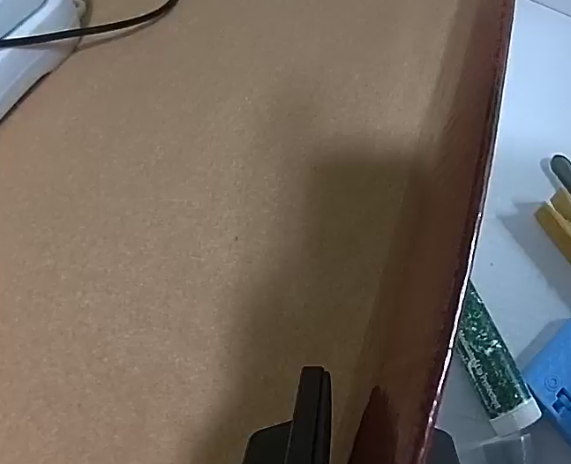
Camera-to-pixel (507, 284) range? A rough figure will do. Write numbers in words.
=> Eighteen centimetres
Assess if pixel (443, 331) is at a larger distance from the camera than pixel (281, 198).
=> No
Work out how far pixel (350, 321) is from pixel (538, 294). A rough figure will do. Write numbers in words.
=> Seven centimetres
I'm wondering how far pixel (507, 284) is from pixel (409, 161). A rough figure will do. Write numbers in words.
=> Six centimetres
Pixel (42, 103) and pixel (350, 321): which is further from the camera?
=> Pixel (42, 103)
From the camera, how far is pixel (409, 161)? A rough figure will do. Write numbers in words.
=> Twenty centimetres
